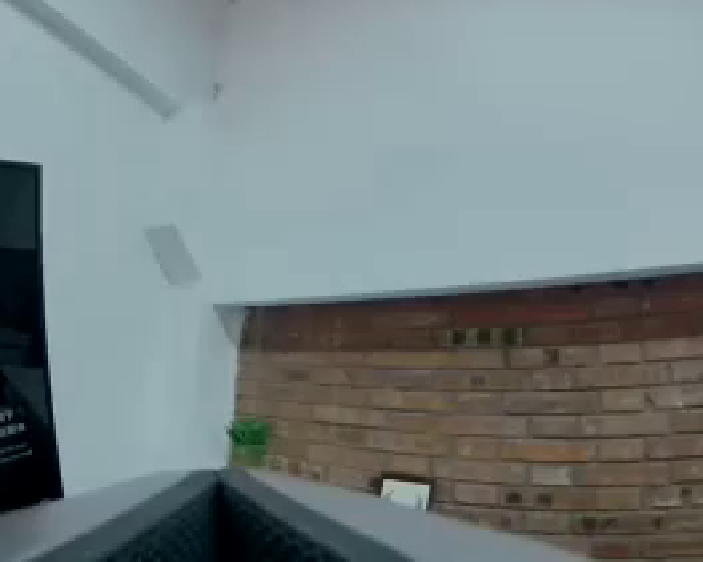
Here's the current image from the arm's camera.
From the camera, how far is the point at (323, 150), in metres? Approximately 1.266 m.
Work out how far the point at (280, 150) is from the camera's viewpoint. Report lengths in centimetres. Somewhere near 132.5 cm.
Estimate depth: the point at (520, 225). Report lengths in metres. Its depth is about 1.014 m.
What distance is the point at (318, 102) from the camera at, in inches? Roughly 52.0 in.
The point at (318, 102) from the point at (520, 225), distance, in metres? I get 0.762 m.
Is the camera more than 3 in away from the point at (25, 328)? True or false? true
